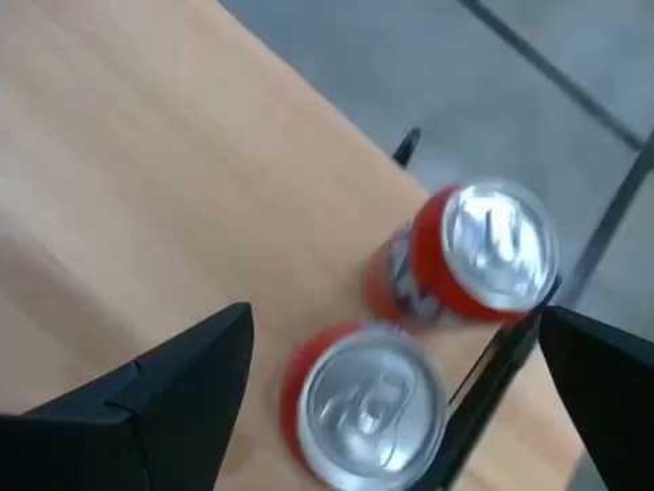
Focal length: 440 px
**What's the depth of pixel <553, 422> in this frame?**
0.435 meters

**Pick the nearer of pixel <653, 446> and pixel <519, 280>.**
Pixel <653, 446>

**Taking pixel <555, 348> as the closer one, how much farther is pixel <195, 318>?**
0.173 meters

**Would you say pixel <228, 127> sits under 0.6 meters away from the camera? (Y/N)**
Y

